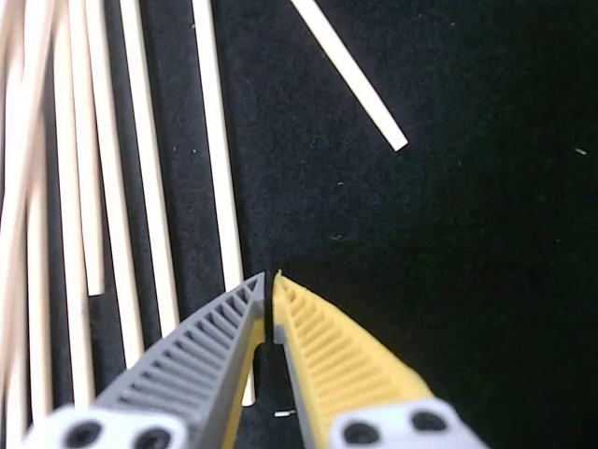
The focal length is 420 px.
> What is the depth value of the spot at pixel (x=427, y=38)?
141 millimeters.
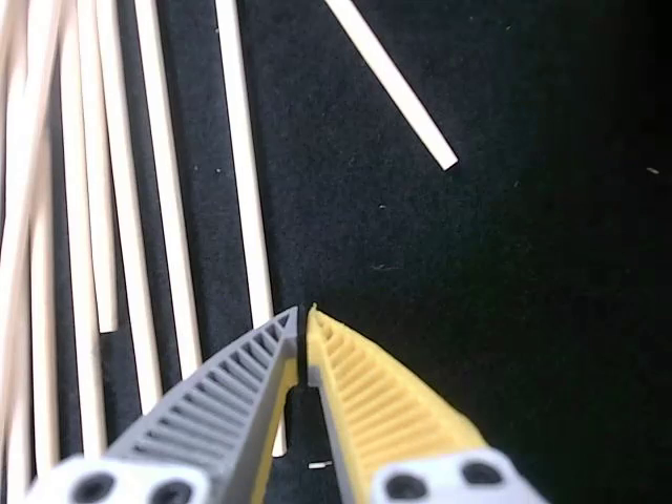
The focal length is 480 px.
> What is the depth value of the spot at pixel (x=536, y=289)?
137 millimeters.
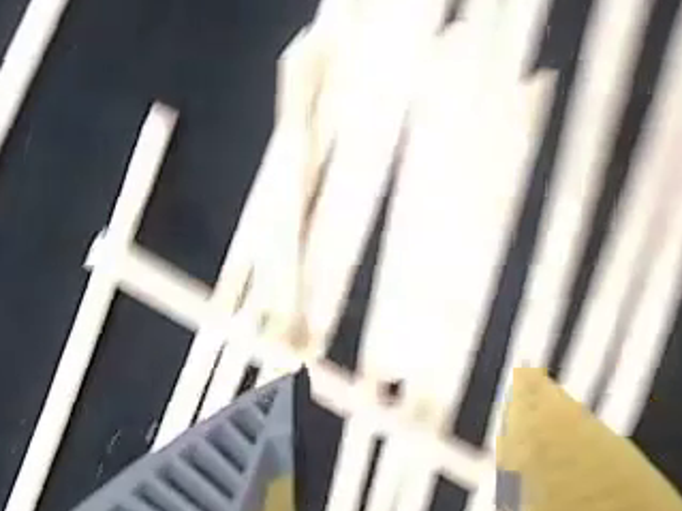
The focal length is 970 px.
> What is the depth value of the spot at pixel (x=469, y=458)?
216 millimeters.
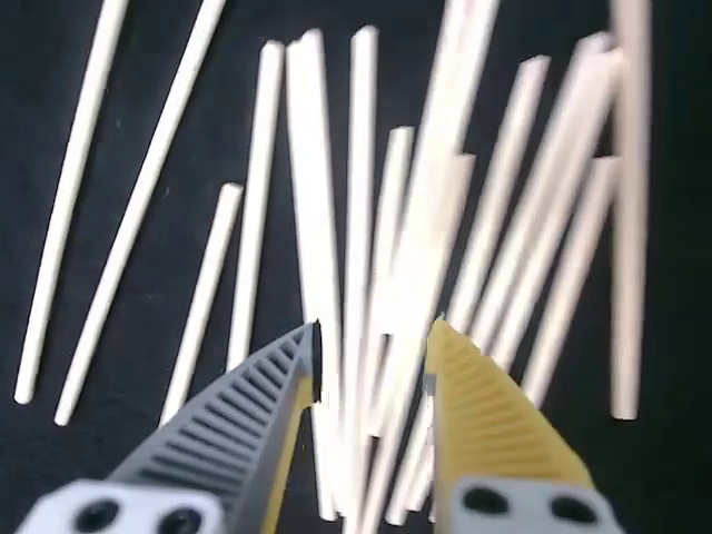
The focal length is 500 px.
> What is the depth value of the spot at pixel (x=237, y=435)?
90 millimeters.
